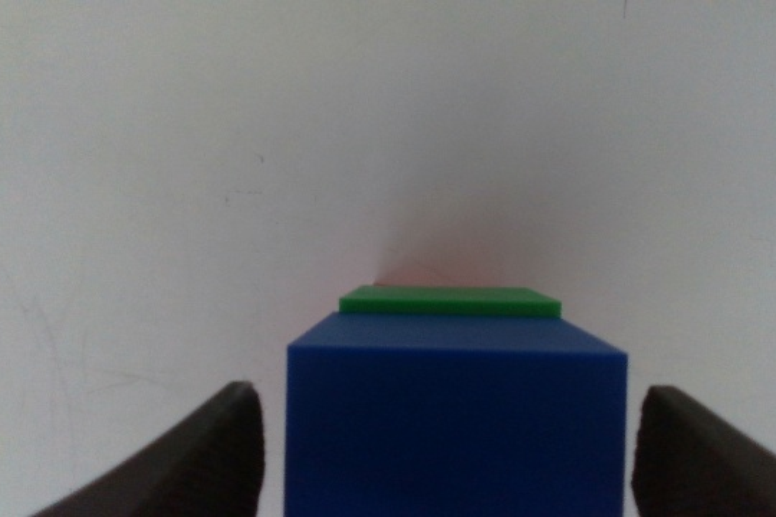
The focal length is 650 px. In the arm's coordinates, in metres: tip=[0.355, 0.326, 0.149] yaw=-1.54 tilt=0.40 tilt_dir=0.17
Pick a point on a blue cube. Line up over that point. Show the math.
Blue cube: at (456, 417)
Spot straight below the gripper: (450, 430)
Gap right in the picture ~ 0.001 m
Gap up in the picture ~ 0.003 m
Picture right, in the arm's axes = (cos(yaw), sin(yaw)) = (cos(-1.54), sin(-1.54)) = (0.031, -1.000)
Picture up, in the arm's axes = (-sin(yaw), cos(yaw)) = (1.000, 0.031)
Move = gap right * picture right + gap up * picture up = 0.001 * (0.031, -1.000) + 0.003 * (1.000, 0.031) = (0.003, -0.001) m
New position = tip + move = (0.355, 0.326) + (0.003, -0.001) = (0.358, 0.325) m
Length of the move = sqrt(0.003**2 + (-0.001)**2) = 0.003 m
Already lined up (within 0.02 m)? 0.003 < 0.02, so yes
